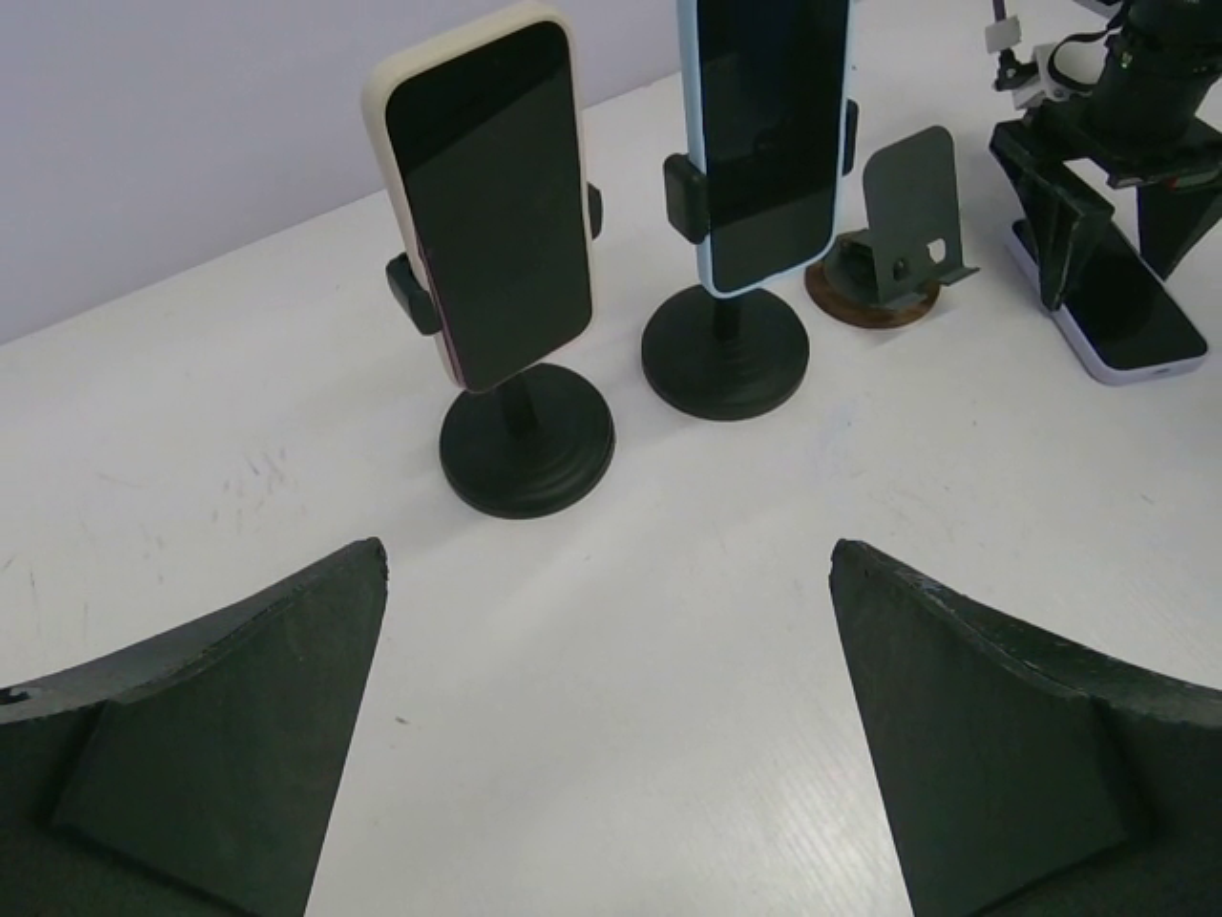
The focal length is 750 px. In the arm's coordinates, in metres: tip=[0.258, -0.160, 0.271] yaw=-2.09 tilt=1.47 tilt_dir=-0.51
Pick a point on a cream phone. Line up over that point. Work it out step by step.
Cream phone: pixel (472, 119)
Going straight down, the gripper lands at: (660, 795)
Offset right in the image ≈ -0.047 m
Offset up in the image ≈ 0.160 m
Image right, in the arm's axes = (cos(yaw), sin(yaw)) = (cos(-2.09), sin(-2.09)) = (-0.496, -0.868)
Image up, in the arm's axes = (-sin(yaw), cos(yaw)) = (0.868, -0.496)
Move = offset right × image right + offset up × image up = -0.047 × (-0.496, -0.868) + 0.160 × (0.868, -0.496) = (0.162, -0.039) m
Goal = tip + move = (0.258, -0.160) + (0.162, -0.039) = (0.420, -0.199) m
Distance to move = √(0.162² + (-0.039)²) = 0.167 m
Lined up before moving (within 0.02 m)? 0.167 ≥ 0.02, so no
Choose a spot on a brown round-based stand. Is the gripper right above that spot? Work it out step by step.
Brown round-based stand: pixel (854, 314)
Going straight down, the gripper lands at: (660, 795)
Offset right in the image ≈ 0.142 m
Offset up in the image ≈ 0.305 m
Image right, in the arm's axes = (cos(yaw), sin(yaw)) = (cos(-2.09), sin(-2.09)) = (-0.496, -0.868)
Image up, in the arm's axes = (-sin(yaw), cos(yaw)) = (0.868, -0.496)
Move = offset right × image right + offset up × image up = 0.142 × (-0.496, -0.868) + 0.305 × (0.868, -0.496) = (0.194, -0.275) m
Goal = tip + move = (0.258, -0.160) + (0.194, -0.275) = (0.452, -0.435) m
Distance to move = √(0.194² + (-0.275)²) = 0.337 m
Lined up (within 0.02 m)? 0.337 ≥ 0.02, so no
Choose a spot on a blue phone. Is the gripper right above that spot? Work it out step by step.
Blue phone: pixel (766, 65)
Going straight down, the gripper lands at: (660, 795)
Offset right in the image ≈ 0.058 m
Offset up in the image ≈ 0.235 m
Image right, in the arm's axes = (cos(yaw), sin(yaw)) = (cos(-2.09), sin(-2.09)) = (-0.496, -0.868)
Image up, in the arm's axes = (-sin(yaw), cos(yaw)) = (0.868, -0.496)
Move = offset right × image right + offset up × image up = 0.058 × (-0.496, -0.868) + 0.235 × (0.868, -0.496) = (0.175, -0.167) m
Goal = tip + move = (0.258, -0.160) + (0.175, -0.167) = (0.433, -0.327) m
Distance to move = √(0.175² + (-0.167)²) = 0.242 m
Lined up (within 0.02 m)? 0.242 ≥ 0.02, so no
